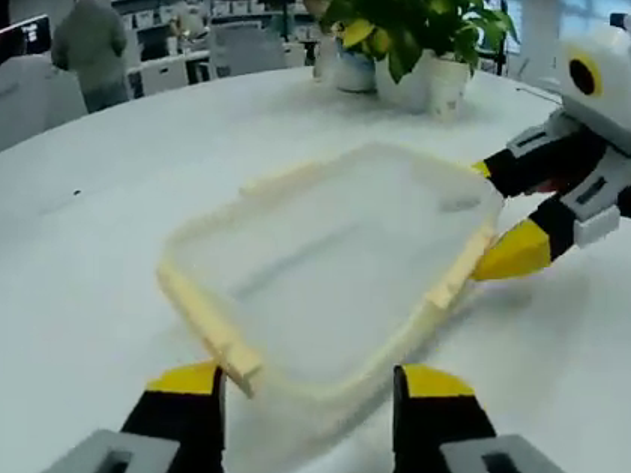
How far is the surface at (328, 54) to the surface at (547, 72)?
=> The distance is about 16.9 ft.
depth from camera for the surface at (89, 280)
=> Looks like 0.7 ft.
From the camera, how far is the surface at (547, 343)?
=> The depth is 0.5 ft.
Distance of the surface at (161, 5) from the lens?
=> Close to 12.9 ft.
